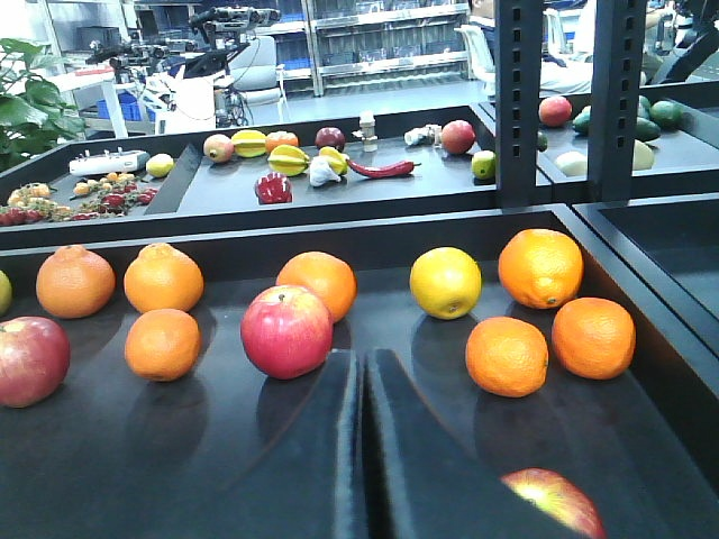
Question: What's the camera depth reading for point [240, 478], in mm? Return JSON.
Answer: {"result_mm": 73}

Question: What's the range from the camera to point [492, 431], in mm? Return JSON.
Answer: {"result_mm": 484}

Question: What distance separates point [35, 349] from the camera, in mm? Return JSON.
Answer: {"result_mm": 574}

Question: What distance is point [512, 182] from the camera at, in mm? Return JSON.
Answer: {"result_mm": 790}

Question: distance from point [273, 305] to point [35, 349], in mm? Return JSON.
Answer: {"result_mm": 244}

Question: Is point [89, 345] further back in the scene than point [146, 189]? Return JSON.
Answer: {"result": false}

